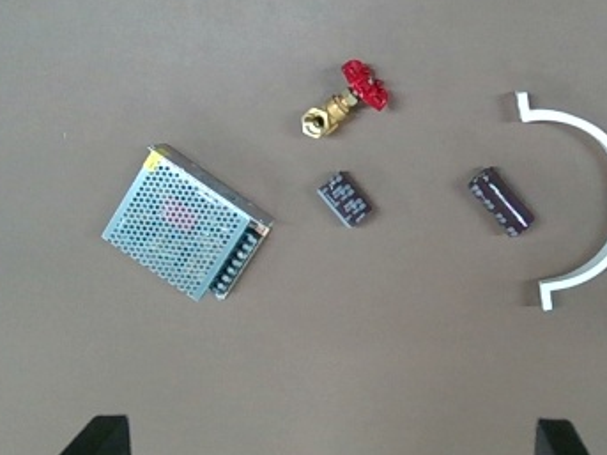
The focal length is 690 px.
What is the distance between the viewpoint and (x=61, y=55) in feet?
2.206

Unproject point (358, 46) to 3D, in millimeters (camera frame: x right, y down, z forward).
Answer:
(50, -164, 615)

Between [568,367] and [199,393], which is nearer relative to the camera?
[568,367]

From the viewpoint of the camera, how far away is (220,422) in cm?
72.2

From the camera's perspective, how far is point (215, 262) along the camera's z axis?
653 millimetres

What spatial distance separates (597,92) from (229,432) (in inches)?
19.31

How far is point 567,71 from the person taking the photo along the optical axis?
1.913 ft

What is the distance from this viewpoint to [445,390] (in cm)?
66.8

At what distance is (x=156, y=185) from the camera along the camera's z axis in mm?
643

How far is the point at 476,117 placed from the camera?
0.607 meters

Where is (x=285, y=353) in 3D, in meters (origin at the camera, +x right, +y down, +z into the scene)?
(-0.016, 0.124, 0.692)

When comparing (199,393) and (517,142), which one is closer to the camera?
(517,142)

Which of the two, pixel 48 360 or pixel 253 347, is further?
pixel 48 360

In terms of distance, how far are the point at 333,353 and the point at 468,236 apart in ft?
0.578

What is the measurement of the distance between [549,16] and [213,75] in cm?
31.0

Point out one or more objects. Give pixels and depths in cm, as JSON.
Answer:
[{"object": "capacitor", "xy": [499, 200], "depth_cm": 59.4}]

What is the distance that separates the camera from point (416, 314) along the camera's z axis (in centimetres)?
65.7

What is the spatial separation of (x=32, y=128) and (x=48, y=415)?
0.987 ft
